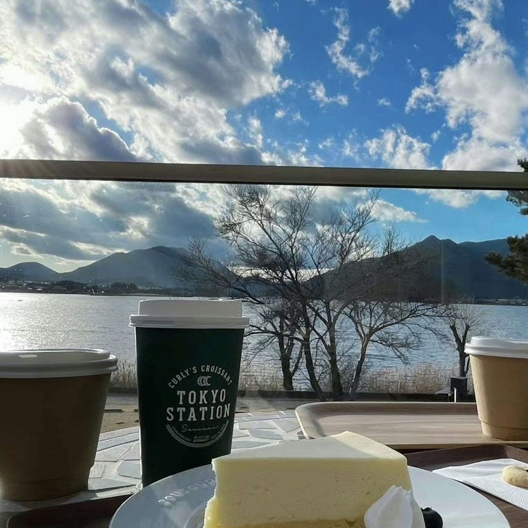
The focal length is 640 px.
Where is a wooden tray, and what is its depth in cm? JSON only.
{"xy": [433, 427], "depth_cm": 67.6}
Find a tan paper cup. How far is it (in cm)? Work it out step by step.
Position in the image: (43, 417)
Endpoints: (30, 500), (52, 351)
Apparent size = sqrt((52 - 30)^2 + (500 - 351)^2) = 151 px
Real size: about 9.4 cm
Distance = focal length * real size / apparent size = 640 * 9.4 / 151 = 39.8 cm
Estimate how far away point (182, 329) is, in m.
0.404
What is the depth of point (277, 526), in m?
0.369
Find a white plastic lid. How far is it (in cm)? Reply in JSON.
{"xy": [43, 364], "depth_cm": 38.8}
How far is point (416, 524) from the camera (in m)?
0.320
